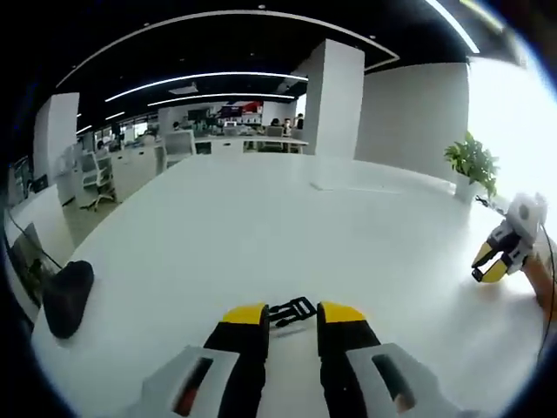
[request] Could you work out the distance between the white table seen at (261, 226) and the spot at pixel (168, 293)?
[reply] 5.9in.
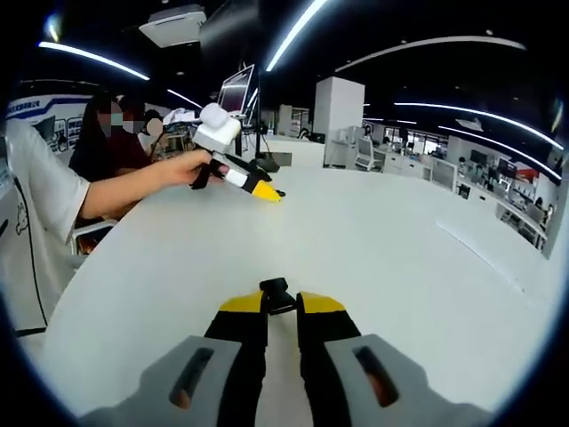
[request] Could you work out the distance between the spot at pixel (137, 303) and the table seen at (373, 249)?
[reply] 10.1in.
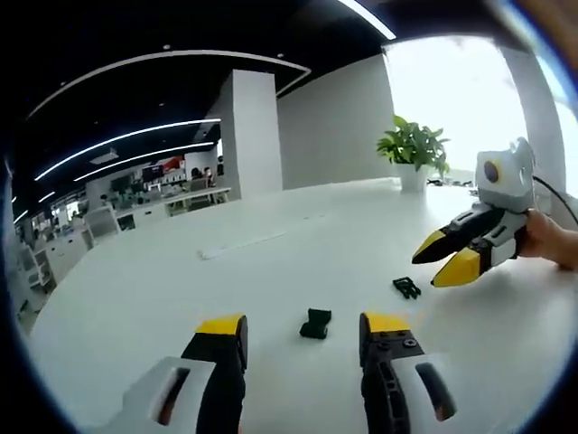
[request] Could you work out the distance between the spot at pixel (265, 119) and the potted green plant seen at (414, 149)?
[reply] 98.2in.
